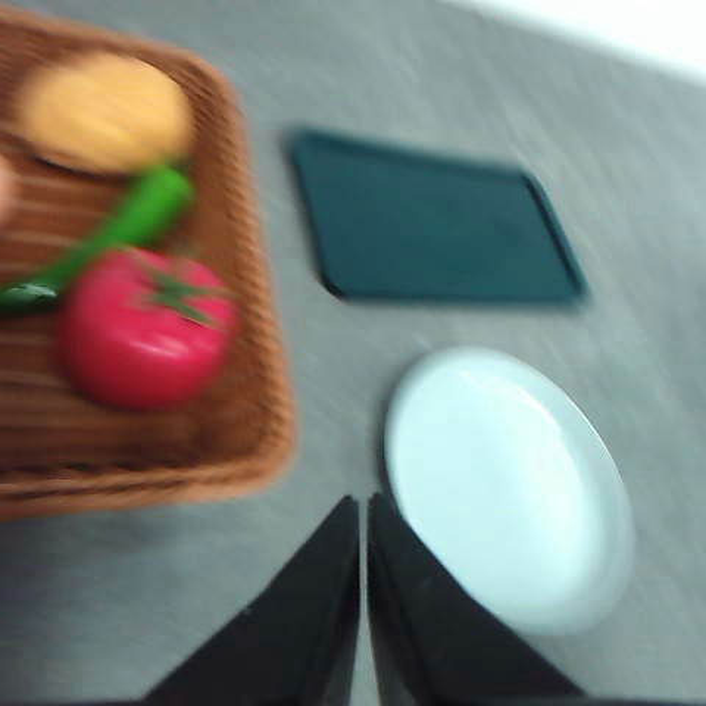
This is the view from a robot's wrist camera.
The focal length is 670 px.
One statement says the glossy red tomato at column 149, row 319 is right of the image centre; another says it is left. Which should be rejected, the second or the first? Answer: the first
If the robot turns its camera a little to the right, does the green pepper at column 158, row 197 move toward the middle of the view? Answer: no
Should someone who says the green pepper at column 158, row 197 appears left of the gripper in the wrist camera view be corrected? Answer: no
